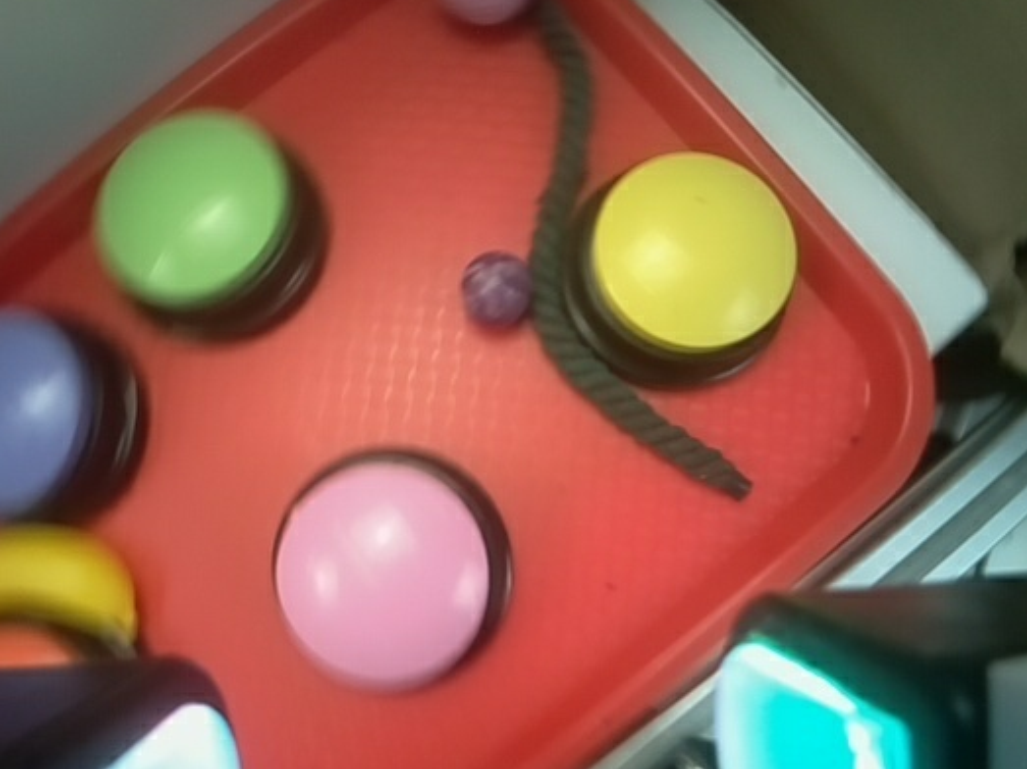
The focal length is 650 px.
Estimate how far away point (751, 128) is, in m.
0.24
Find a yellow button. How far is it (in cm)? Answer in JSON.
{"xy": [690, 252], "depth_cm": 21.4}
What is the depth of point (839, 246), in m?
0.24
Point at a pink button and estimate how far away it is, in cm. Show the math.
Position in the image: (381, 569)
Edge pixels: (382, 461), (382, 687)
Size in the image = 687 - 461 = 226 px
Actual size ≈ 7.7 cm
Depth = focal length × actual size / size in the image = 650 × 7.7 / 226 = 22.1 cm
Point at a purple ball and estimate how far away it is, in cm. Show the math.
Position in the image: (497, 289)
Edge pixels: (495, 252), (495, 330)
Size in the image = 330 - 252 = 78 px
Actual size ≈ 2.8 cm
Depth = focal length × actual size / size in the image = 650 × 2.8 / 78 = 23.3 cm
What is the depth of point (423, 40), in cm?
26.4
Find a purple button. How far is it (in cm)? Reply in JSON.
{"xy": [4, 409], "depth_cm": 22.1}
